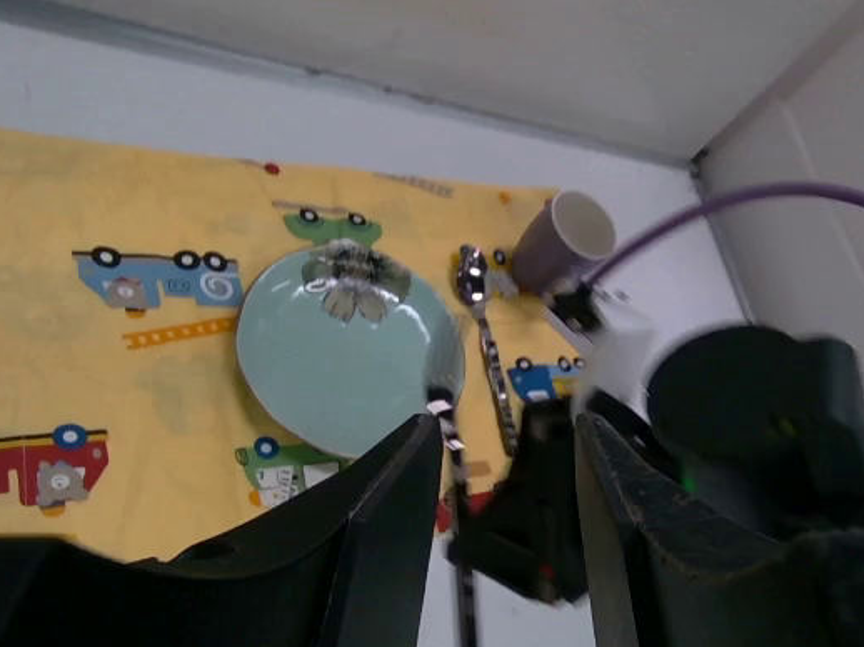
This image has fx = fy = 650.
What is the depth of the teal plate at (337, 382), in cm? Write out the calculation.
True size ≈ 16.2 cm
Edges: (240, 318), (424, 382)
Size in the image = √((424 − 240)² + (382 − 318)²) = 195 px
Depth = focal length × true size / size in the image = 650 × 16.2 / 195 = 54.0 cm
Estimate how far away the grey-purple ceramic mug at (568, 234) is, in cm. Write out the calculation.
True size ≈ 11.9 cm
Edges: (511, 274), (605, 210)
Size in the image = √((605 − 511)² + (274 − 210)²) = 114 px
Depth = focal length × true size / size in the image = 650 × 11.9 / 114 = 67.9 cm
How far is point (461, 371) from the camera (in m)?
0.60
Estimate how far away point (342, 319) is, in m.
0.57
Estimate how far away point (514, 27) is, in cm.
71.5
